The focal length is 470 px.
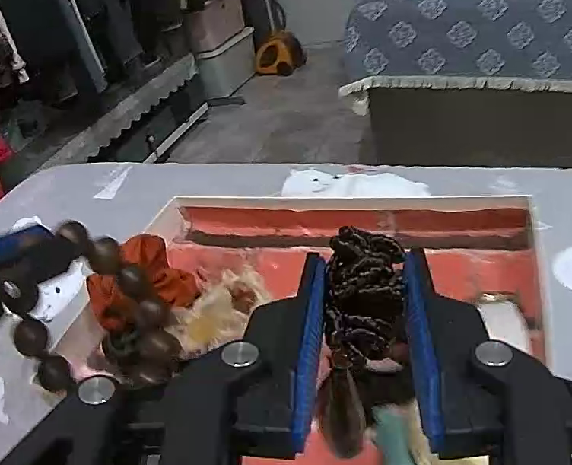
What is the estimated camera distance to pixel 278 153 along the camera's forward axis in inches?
85.70

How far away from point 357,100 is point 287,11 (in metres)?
2.25

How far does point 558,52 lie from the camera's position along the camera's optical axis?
113.5 centimetres

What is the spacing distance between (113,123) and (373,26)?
4.240 ft

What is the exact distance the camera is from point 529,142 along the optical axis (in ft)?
4.38

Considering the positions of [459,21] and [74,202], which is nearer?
[74,202]

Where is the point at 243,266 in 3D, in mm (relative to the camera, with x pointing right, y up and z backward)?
(-37, -30, -402)

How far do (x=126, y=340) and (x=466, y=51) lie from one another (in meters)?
1.28

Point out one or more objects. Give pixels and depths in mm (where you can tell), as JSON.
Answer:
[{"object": "dark braided cord necklace", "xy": [363, 287]}, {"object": "beads", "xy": [151, 314], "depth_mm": 309}, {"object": "brown teardrop pendant", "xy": [346, 409]}, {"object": "white bangle", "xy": [504, 321]}]

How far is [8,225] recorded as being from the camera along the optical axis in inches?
21.93

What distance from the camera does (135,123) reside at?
2.19 meters

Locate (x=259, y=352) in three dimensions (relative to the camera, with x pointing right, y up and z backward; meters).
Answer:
(-0.005, -0.022, -0.085)

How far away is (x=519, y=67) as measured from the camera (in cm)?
120.6

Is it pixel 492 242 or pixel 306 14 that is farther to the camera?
pixel 306 14

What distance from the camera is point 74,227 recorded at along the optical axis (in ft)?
0.67

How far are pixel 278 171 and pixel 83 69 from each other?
4.928 ft

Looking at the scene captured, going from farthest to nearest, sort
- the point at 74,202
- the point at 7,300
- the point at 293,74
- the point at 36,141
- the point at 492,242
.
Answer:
the point at 293,74 → the point at 36,141 → the point at 74,202 → the point at 492,242 → the point at 7,300

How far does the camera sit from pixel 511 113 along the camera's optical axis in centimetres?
129.9
